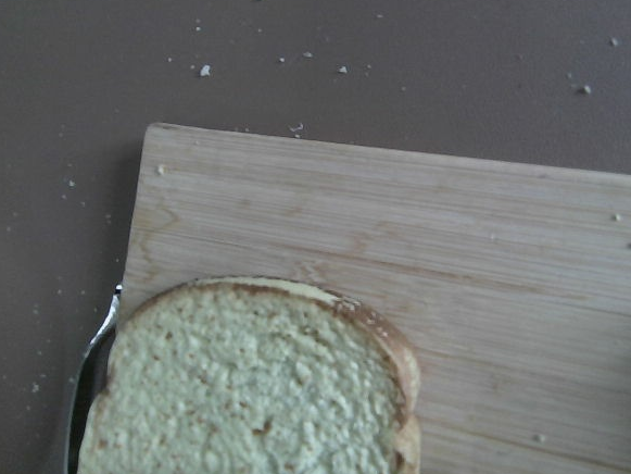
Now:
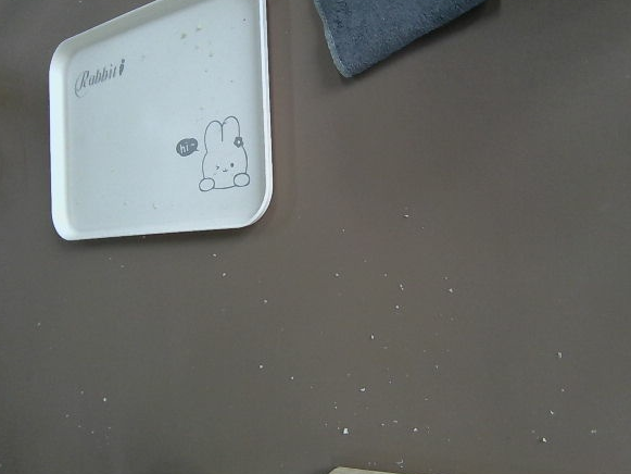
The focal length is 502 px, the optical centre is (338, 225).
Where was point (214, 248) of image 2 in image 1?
out of view
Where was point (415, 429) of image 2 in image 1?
[342, 71]
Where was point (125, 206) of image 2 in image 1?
out of view
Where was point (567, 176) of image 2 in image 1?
out of view
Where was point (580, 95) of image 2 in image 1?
out of view
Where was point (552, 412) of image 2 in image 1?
[608, 45]
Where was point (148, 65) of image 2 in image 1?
out of view
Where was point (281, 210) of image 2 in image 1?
out of view
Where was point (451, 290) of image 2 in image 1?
out of view
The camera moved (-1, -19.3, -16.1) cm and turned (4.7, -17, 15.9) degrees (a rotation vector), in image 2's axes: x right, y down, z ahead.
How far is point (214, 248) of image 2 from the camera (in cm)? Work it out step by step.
In image 1: out of view, so can't triangulate
Estimated depth ≈ 45.3 cm
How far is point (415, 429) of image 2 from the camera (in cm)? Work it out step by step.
In image 1: (342, 71)
Lens distortion: small
Corrected for the turn = (342, 71) rotated by (-4.7, 17, -15.9) degrees = (454, 94)
Parallax in y = 94 - 429 = -335 px
Pixels from centre = 94 - 225 = -131 px
Depth = (focal length * move down - pixels from centre * move ahead) / parallax = (502 * (-19.3) - (-131) * (-16.1)) / (-335) = (-9688.6 - 2109.1) / (-335) = -11797.7 / (-335) = 35.2 cm
